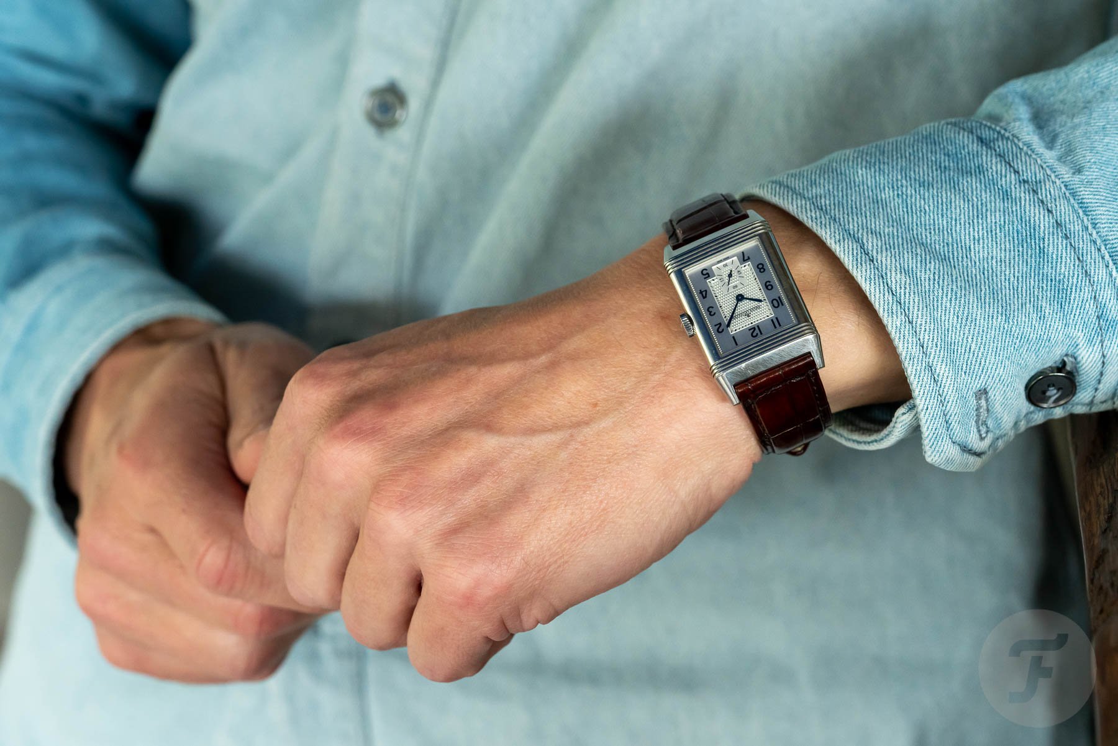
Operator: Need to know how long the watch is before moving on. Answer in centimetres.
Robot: ~6.3 cm
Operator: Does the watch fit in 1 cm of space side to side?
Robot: no
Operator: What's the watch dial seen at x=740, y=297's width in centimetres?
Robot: ~1.9 cm
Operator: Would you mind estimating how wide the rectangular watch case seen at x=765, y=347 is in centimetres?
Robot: ~2.5 cm
